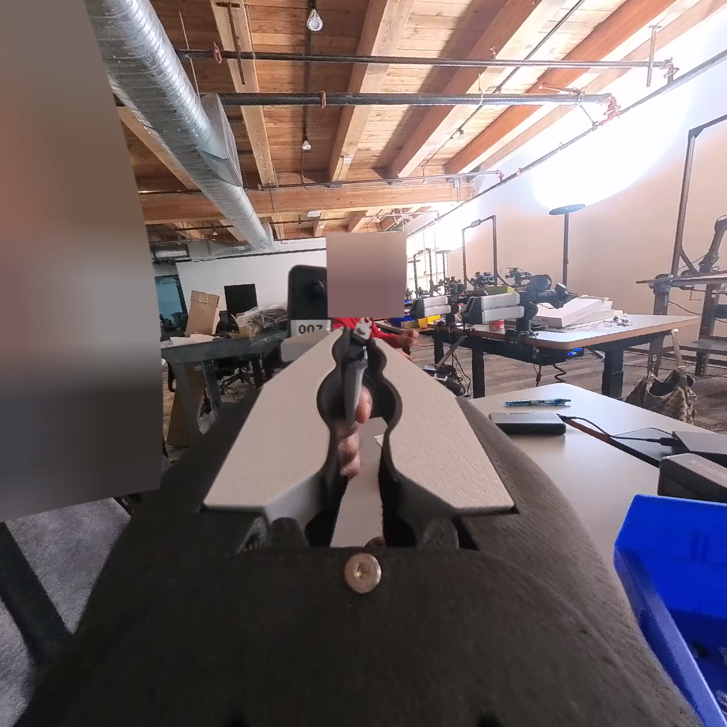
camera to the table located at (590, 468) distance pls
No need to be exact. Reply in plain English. The table located at (590, 468) sits 0.47 m from the camera.
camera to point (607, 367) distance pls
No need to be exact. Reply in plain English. Point (607, 367) sits 1.41 m from the camera.
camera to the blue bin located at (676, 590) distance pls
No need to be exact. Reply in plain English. The blue bin located at (676, 590) sits 0.27 m from the camera.
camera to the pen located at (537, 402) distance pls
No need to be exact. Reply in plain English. The pen located at (537, 402) sits 0.71 m from the camera.
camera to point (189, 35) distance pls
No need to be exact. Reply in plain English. Point (189, 35) sits 2.59 m from the camera.
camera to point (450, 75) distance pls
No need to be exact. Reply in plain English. Point (450, 75) sits 3.52 m from the camera.
